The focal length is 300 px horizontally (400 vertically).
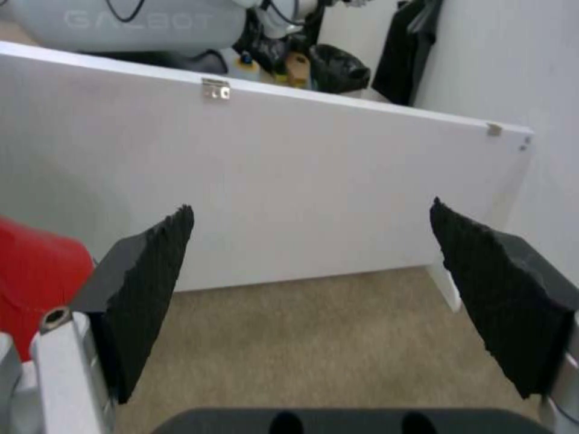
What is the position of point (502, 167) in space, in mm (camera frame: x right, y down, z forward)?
(621, -106, 861)

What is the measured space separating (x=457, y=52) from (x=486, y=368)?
31.00 inches

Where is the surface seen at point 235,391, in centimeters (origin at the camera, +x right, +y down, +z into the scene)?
(-12.1, 28.8, 64.3)

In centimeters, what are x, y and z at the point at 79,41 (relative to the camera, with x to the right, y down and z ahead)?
(-50.9, -31.7, 70.8)

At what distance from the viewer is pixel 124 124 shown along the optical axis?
1.547ft

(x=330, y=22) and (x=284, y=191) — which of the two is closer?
(x=284, y=191)

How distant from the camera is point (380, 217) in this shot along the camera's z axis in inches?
31.84

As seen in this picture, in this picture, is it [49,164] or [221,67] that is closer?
[49,164]

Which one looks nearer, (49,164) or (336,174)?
(49,164)

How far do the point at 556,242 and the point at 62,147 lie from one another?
116.0 centimetres

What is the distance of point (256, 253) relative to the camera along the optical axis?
0.732 m

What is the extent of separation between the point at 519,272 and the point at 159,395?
67.3 cm

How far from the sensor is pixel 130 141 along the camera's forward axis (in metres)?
0.489

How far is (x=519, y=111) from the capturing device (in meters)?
0.870

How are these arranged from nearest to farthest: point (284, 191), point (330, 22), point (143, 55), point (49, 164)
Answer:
1. point (49, 164)
2. point (284, 191)
3. point (143, 55)
4. point (330, 22)

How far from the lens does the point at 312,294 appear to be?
0.851m

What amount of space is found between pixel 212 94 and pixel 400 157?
1.471 ft

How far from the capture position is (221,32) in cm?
81.9

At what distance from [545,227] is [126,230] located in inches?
42.37

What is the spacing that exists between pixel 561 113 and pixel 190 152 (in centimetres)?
94.2

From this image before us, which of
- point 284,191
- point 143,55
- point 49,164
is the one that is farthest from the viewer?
point 143,55

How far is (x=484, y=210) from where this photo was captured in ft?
3.155

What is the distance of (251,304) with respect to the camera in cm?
78.2
